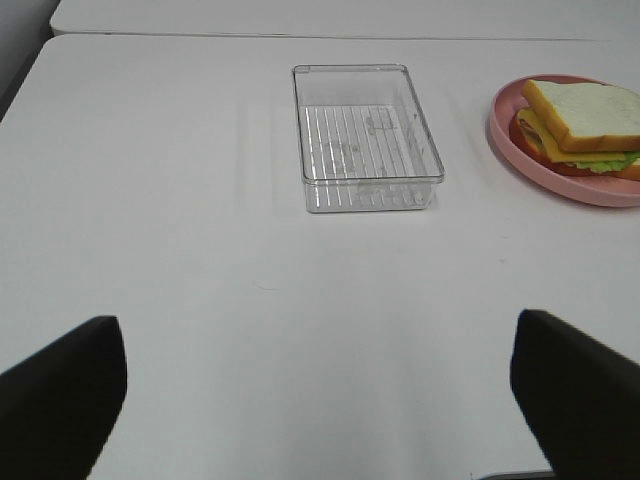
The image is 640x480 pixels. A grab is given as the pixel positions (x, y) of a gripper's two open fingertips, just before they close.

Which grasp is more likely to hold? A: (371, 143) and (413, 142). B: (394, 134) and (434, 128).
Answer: B

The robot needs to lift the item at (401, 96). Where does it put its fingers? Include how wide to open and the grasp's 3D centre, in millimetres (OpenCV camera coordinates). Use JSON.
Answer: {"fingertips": [[397, 143], [437, 139]], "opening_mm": 45, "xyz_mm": [106, -82, 526]}

